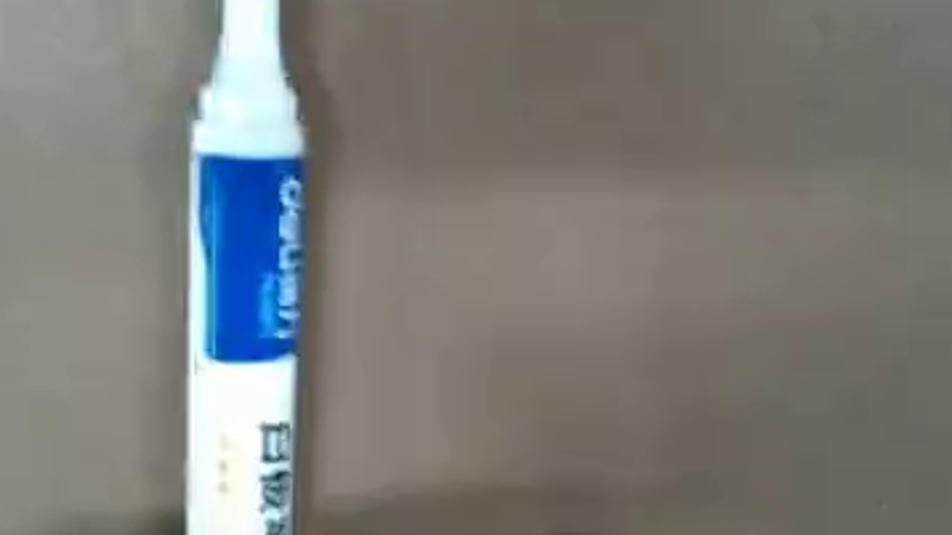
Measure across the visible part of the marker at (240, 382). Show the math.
True size ≈ 1.5 cm
Edges: (188, 382), (297, 384)
Size in the image = √((297 − 188)² + (384 − 382)²) = 109 px
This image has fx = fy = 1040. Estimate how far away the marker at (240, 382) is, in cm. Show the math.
Distance = focal length × true size ÷ size in the image = 1040 × 1.5 ÷ 109 = 14.3 cm
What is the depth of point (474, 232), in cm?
15.2
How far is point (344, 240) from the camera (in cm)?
15.2
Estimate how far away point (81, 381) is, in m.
0.155
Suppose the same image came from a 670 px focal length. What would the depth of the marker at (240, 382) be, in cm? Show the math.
Distance = focal length × true size ÷ size in the image = 670 × 1.5 ÷ 109 = 9.2 cm
